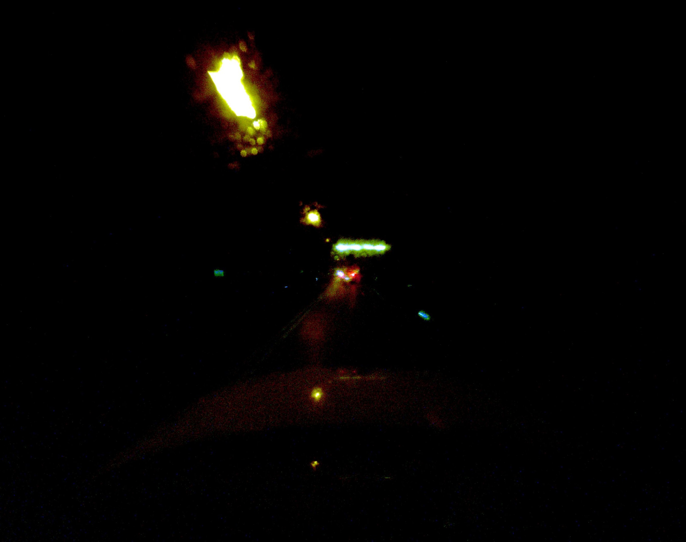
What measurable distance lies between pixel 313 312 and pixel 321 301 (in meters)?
3.52

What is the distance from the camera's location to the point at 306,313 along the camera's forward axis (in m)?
9.36

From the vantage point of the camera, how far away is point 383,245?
38008mm

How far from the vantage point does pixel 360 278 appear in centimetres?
3812

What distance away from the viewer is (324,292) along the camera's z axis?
18.5 meters

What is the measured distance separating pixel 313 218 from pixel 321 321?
9.78m

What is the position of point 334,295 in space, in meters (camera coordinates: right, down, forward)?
(-1.97, 3.77, 38.04)

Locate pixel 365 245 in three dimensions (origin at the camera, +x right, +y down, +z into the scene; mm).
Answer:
(2657, -3475, 38096)

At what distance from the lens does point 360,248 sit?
125 ft

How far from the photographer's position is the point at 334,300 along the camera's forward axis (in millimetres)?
37965

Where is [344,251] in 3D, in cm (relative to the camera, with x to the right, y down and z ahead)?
(-45, -259, 3814)

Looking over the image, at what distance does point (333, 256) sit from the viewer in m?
38.1

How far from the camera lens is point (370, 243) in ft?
125

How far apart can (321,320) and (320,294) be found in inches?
348

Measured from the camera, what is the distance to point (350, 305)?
124 ft
